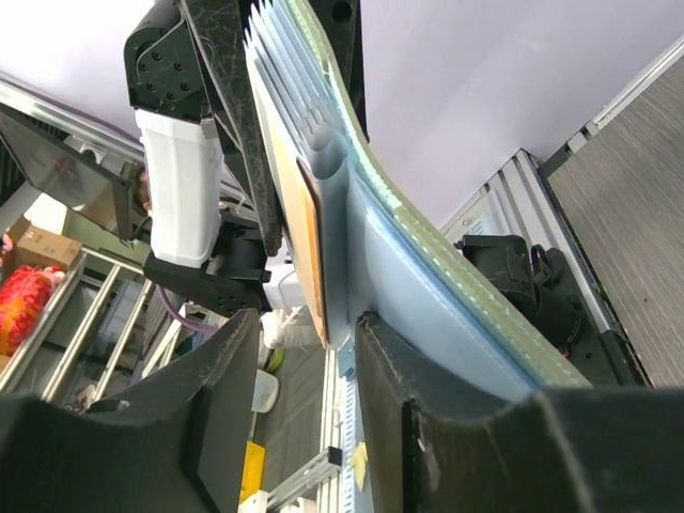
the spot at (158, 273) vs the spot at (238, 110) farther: the spot at (158, 273)
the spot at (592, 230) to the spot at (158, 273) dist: 19 inches
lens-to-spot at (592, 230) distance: 21 inches
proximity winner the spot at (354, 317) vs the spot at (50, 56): the spot at (354, 317)
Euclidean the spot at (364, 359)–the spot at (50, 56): 28 inches
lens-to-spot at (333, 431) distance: 33 inches
